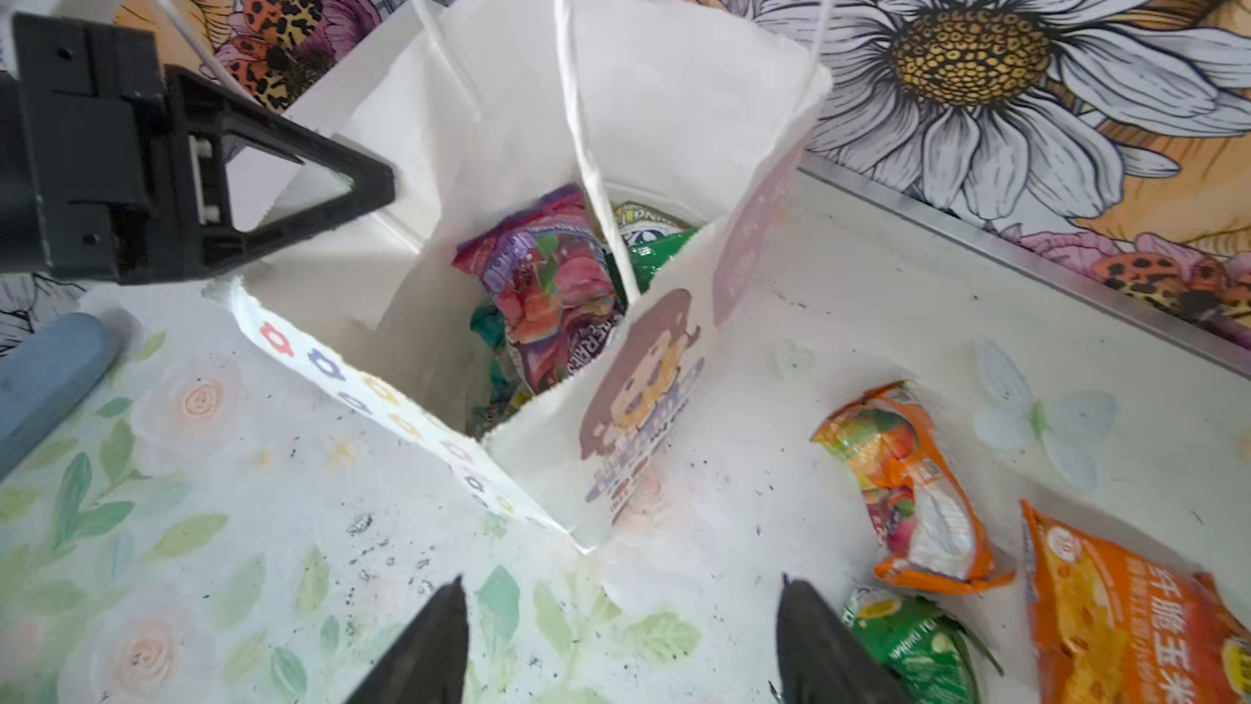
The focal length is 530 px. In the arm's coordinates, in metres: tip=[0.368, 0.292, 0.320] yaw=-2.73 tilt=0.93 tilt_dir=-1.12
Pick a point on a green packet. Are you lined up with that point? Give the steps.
Green packet: at (924, 664)
Where the gripper would land, going straight down: (643, 595)
Error right in the image ≈ 0.154 m
Error up in the image ≈ -0.032 m
Image right, in the arm's axes = (cos(yaw), sin(yaw)) = (cos(-2.73), sin(-2.73)) = (-0.916, -0.400)
Image up, in the arm's axes = (-sin(yaw), cos(yaw)) = (0.400, -0.916)
Move = error right × image right + error up × image up = 0.154 × (-0.916, -0.400) + (-0.032) × (0.400, -0.916) = (-0.154, -0.032) m
Goal = tip + move = (0.368, 0.292) + (-0.154, -0.032) = (0.214, 0.260) m
Distance to move = √((-0.154)² + (-0.032)²) = 0.157 m
Lined up (within 0.02 m)? 0.157 ≥ 0.02, so no
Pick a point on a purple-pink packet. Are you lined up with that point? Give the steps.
Purple-pink packet: at (552, 293)
Where the gripper would land, going straight down: (643, 595)
Error right in the image ≈ -0.044 m
Error up in the image ≈ 0.140 m
Image right, in the arm's axes = (cos(yaw), sin(yaw)) = (cos(-2.73), sin(-2.73)) = (-0.916, -0.400)
Image up, in the arm's axes = (-sin(yaw), cos(yaw)) = (0.400, -0.916)
Move = error right × image right + error up × image up = -0.044 × (-0.916, -0.400) + 0.140 × (0.400, -0.916) = (0.096, -0.111) m
Goal = tip + move = (0.368, 0.292) + (0.096, -0.111) = (0.464, 0.181) m
Distance to move = √(0.096² + (-0.111)²) = 0.147 m
Lined up (within 0.02 m)? 0.147 ≥ 0.02, so no
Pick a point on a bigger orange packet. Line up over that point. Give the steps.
Bigger orange packet: at (1132, 652)
Where the gripper would land, going straight down: (643, 595)
Error right in the image ≈ 0.295 m
Error up in the image ≈ -0.031 m
Image right, in the arm's axes = (cos(yaw), sin(yaw)) = (cos(-2.73), sin(-2.73)) = (-0.916, -0.400)
Image up, in the arm's axes = (-sin(yaw), cos(yaw)) = (0.400, -0.916)
Move = error right × image right + error up × image up = 0.295 × (-0.916, -0.400) + (-0.031) × (0.400, -0.916) = (-0.283, -0.090) m
Goal = tip + move = (0.368, 0.292) + (-0.283, -0.090) = (0.085, 0.202) m
Distance to move = √((-0.283)² + (-0.090)²) = 0.297 m
Lined up before the move (within 0.02 m)? 0.297 ≥ 0.02, so no
